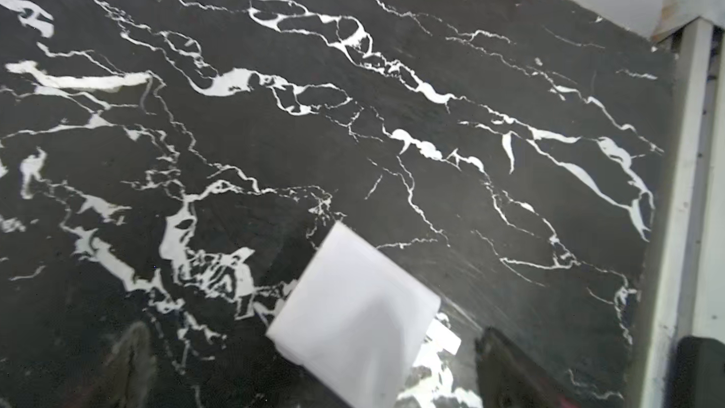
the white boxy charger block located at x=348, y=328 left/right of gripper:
Right
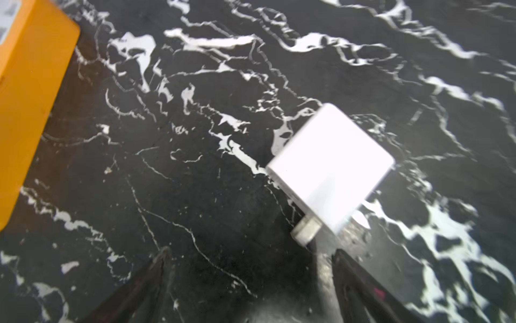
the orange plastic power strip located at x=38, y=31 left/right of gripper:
Left
